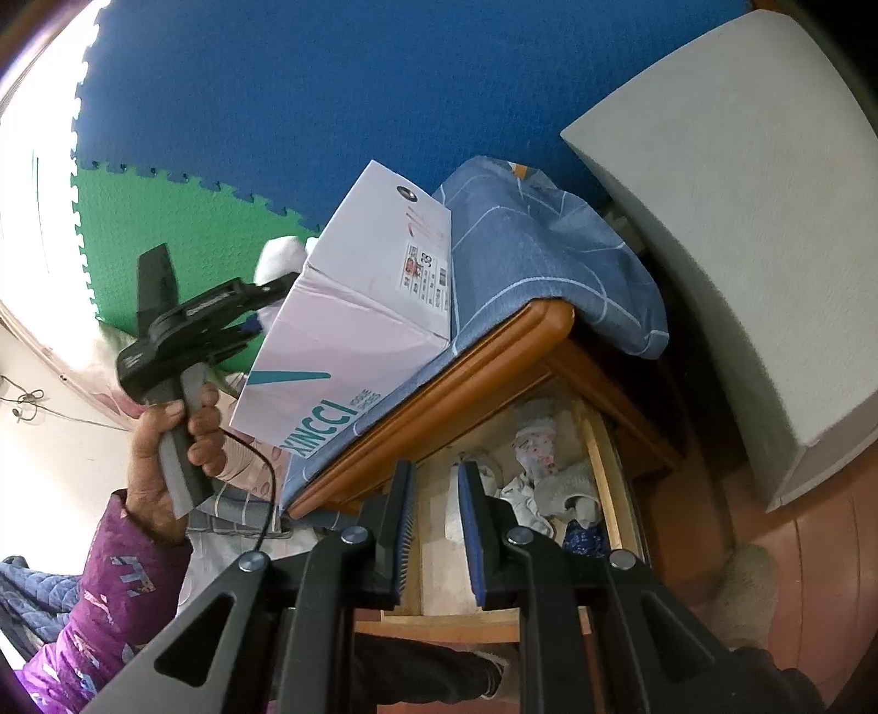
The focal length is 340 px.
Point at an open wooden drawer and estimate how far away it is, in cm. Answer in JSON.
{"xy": [604, 456], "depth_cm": 27.7}
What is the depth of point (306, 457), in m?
0.427
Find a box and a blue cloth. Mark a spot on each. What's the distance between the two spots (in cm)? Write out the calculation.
Box: pixel (357, 308), depth: about 21.5 cm
Blue cloth: pixel (549, 258), depth: about 21.2 cm
Offset across the image: about 13.5 cm
Depth offset = 21.5 - 21.2 = 0.3 cm
Straight-line distance = sqrt(offset across the image^2 + depth offset^2) = sqrt(13.5^2 + 0.3^2) = 13.5 cm
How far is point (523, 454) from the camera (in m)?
0.378
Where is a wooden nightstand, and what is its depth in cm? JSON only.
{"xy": [494, 357], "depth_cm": 21.4}
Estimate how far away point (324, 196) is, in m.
0.527
